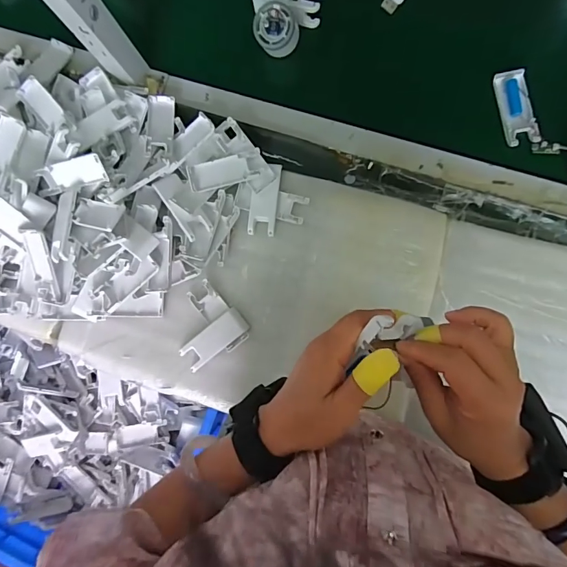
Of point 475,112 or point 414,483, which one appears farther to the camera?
point 475,112

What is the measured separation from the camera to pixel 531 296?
0.53 metres

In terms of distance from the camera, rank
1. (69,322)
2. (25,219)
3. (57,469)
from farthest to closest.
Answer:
(57,469) > (69,322) > (25,219)

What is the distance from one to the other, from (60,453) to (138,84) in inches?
25.07

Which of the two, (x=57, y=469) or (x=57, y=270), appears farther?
(x=57, y=469)

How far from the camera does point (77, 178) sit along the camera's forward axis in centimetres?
54.3

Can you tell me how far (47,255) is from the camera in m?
0.53

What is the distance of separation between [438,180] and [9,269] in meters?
0.64

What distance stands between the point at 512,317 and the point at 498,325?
0.898 feet

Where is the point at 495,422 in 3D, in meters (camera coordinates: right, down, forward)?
(0.142, 0.094, 0.271)

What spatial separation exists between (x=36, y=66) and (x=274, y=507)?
0.71 m

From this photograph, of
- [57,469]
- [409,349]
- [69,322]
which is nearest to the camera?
[409,349]

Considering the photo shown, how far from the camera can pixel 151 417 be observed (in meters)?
0.69

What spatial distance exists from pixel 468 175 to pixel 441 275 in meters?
0.15

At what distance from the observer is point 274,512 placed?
262mm

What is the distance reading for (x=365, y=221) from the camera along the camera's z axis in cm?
55.0

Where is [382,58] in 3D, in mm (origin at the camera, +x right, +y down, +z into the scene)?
(144, -330, 581)

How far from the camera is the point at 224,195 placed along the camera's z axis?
0.56m

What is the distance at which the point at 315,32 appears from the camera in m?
0.60

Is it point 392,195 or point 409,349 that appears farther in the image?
point 392,195

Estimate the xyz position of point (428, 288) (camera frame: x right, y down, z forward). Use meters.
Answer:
(0.197, 0.006, 0.546)

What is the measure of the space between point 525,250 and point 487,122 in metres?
0.19

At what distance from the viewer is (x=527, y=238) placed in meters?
0.54
